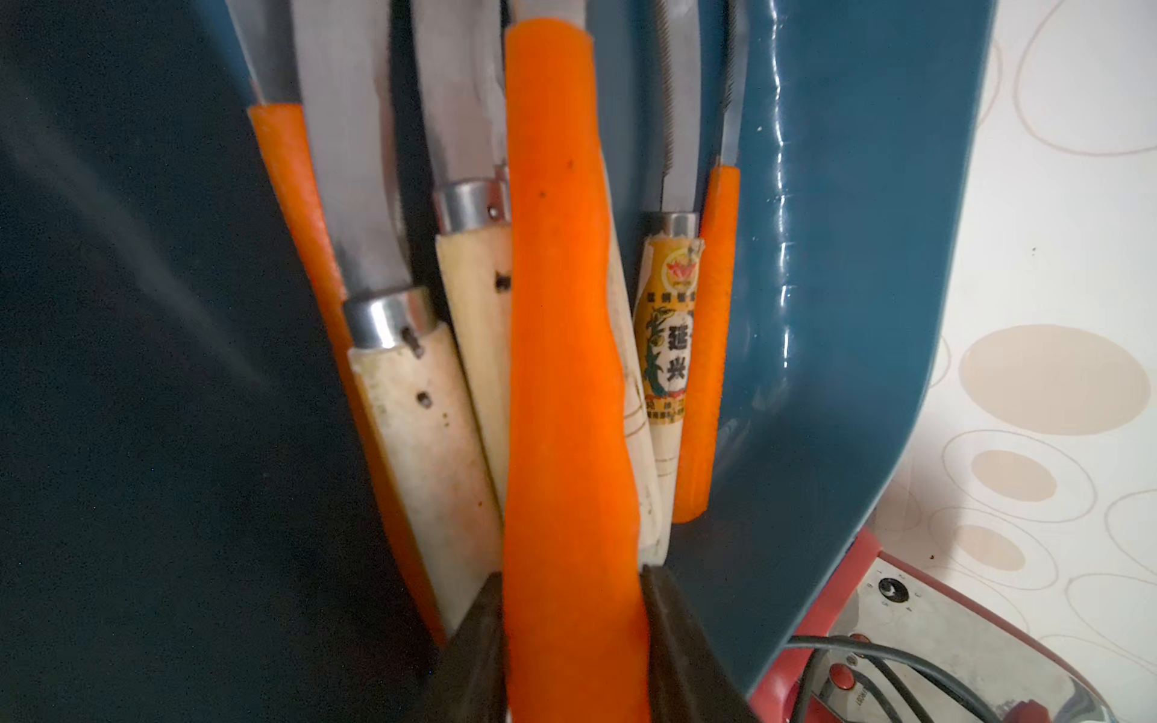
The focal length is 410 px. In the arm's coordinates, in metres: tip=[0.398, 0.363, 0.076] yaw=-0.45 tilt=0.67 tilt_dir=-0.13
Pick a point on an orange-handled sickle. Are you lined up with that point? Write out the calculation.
Orange-handled sickle: pixel (279, 122)
Where the gripper would land, going straight down: (579, 590)
Gap right in the picture ≈ -0.043 m
Gap up in the picture ≈ 0.094 m
Picture right, in the arm's axes = (cos(yaw), sin(yaw)) = (cos(-0.45), sin(-0.45)) = (0.900, -0.435)
Picture up, in the arm's axes = (-sin(yaw), cos(yaw)) = (0.435, 0.900)
Move = gap right × picture right + gap up × picture up = -0.043 × (0.900, -0.435) + 0.094 × (0.435, 0.900) = (0.002, 0.103) m
Goal = tip + move = (0.398, 0.363) + (0.002, 0.103) = (0.400, 0.466) m
Length of the move = √(0.002² + 0.103²) = 0.103 m
Lined up (within 0.02 m)? 0.103 ≥ 0.02, so no
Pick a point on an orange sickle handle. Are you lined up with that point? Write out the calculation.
Orange sickle handle: pixel (721, 209)
Where the gripper would land, going straight down: (579, 590)
Gap right in the picture ≈ 0.100 m
Gap up in the picture ≈ 0.086 m
Picture right, in the arm's axes = (cos(yaw), sin(yaw)) = (cos(-0.45), sin(-0.45)) = (0.900, -0.435)
Picture up, in the arm's axes = (-sin(yaw), cos(yaw)) = (0.435, 0.900)
Move = gap right × picture right + gap up × picture up = 0.100 × (0.900, -0.435) + 0.086 × (0.435, 0.900) = (0.127, 0.034) m
Goal = tip + move = (0.398, 0.363) + (0.127, 0.034) = (0.525, 0.397) m
Length of the move = √(0.127² + 0.034²) = 0.131 m
Lined up (within 0.02 m)? 0.131 ≥ 0.02, so no
